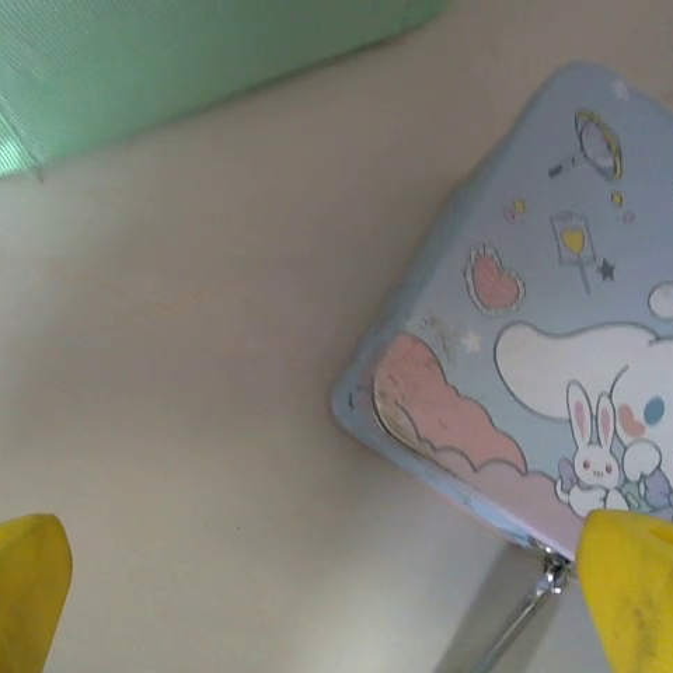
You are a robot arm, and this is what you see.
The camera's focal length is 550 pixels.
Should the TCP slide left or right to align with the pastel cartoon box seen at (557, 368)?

Right

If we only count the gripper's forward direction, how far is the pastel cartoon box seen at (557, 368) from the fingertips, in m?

0.062 metres

